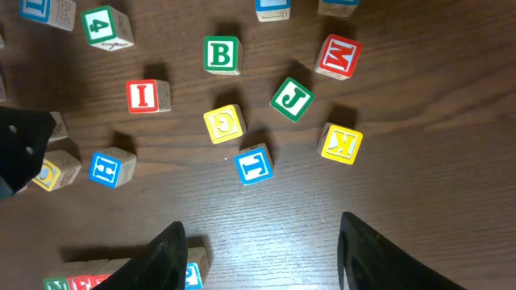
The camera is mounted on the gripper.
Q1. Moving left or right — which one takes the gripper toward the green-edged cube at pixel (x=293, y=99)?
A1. right

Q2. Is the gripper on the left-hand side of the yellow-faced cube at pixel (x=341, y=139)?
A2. yes

